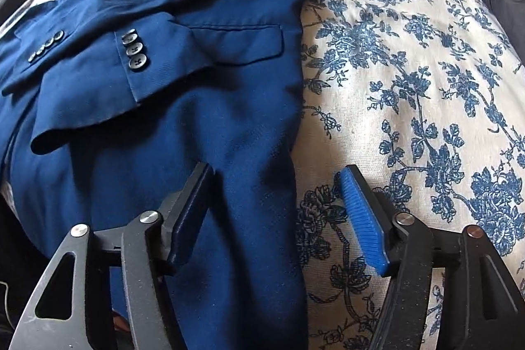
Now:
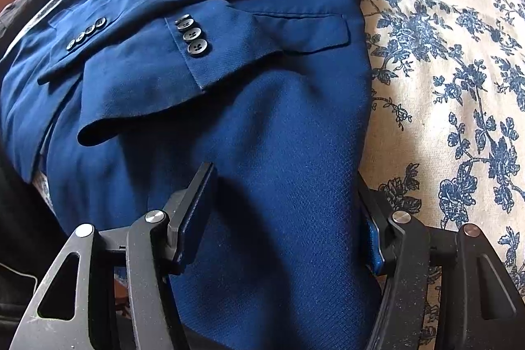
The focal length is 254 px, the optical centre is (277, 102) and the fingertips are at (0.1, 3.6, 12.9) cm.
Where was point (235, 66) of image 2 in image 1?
[168, 80]
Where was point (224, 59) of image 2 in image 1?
[159, 73]
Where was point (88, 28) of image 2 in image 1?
[48, 40]
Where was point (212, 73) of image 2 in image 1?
[147, 86]
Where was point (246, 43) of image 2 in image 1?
[180, 58]
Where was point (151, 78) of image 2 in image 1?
[94, 92]
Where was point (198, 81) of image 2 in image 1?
[135, 94]
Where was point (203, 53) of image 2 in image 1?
[142, 67]
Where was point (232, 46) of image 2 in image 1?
[168, 61]
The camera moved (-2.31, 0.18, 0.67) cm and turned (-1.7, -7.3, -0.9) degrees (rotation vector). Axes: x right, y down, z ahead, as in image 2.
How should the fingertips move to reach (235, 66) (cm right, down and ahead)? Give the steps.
Match in image 1: (168, 80)
Lens distortion: too large to triangulate
Estimated depth ≈ 14.2 cm
Right of the camera = (x − centre x) × depth ÷ focal length = (235 − 277) × 14.2 ÷ 254 = -2.3 cm
Down from the camera = (y − centre y) × depth ÷ focal length = (66 − 102) × 14.2 ÷ 254 = -2.0 cm
Offset = (right, down, depth) − fingertips = (-2.3, -2.0, 14.2) − (0.1, 3.6, 12.9) = (-2.4, -5.6, 1.3) cm
Between the fingers? no
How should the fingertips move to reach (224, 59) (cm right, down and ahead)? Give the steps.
Match in image 1: (159, 73)
Lens distortion: too large to triangulate
Estimated depth ≈ 14.8 cm
Right of the camera = (x − centre x) × depth ÷ focal length = (224 − 277) × 14.8 ÷ 254 = -3.1 cm
Down from the camera = (y − centre y) × depth ÷ focal length = (59 − 102) × 14.8 ÷ 254 = -2.5 cm
Offset = (right, down, depth) − fingertips = (-3.1, -2.5, 14.8) − (0.1, 3.6, 12.9) = (-3.2, -6.1, 1.9) cm
Between the fingers? no
